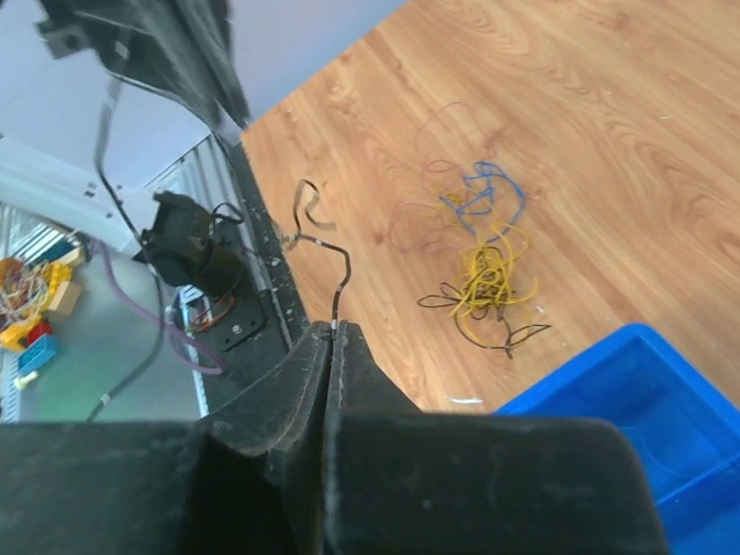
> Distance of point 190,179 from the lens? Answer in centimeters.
79.8
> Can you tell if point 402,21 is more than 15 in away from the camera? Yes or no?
yes
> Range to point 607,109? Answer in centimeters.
50.6
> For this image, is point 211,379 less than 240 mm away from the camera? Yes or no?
no
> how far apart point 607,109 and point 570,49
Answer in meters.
0.102
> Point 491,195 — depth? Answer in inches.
20.7
